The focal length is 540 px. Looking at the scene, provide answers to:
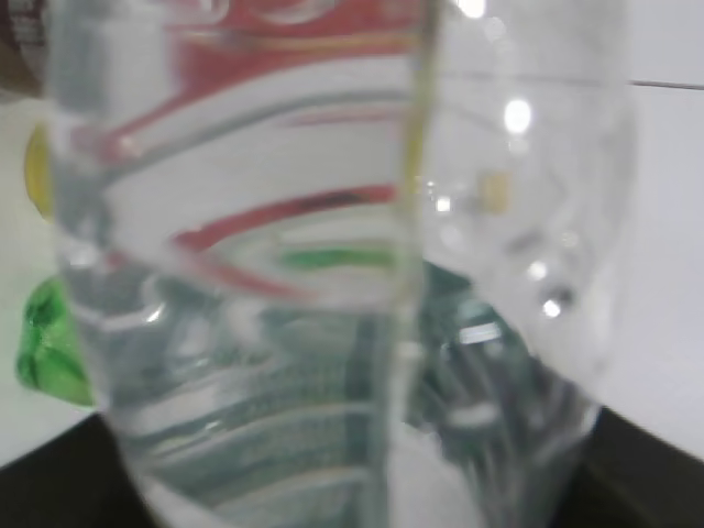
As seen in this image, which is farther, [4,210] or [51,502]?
[4,210]

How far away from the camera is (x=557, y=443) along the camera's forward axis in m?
0.072

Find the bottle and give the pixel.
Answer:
(330, 274)

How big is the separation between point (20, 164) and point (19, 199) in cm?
1.4

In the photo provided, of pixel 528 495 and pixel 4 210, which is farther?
pixel 4 210

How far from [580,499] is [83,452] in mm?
61

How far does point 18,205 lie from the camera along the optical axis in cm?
21.2

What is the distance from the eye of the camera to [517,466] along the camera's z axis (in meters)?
0.080

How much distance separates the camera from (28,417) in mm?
229

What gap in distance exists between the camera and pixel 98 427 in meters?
0.077

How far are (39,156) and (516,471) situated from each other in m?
0.219

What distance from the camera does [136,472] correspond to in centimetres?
6.7

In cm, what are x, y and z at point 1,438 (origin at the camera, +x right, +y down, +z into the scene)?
(-13.8, 7.6, 21.3)

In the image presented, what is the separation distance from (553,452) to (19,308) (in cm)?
21.7

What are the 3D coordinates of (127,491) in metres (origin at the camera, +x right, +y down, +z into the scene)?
(-0.026, 0.028, 0.062)

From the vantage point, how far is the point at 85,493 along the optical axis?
0.061m

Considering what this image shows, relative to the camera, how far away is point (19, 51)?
14.4 centimetres
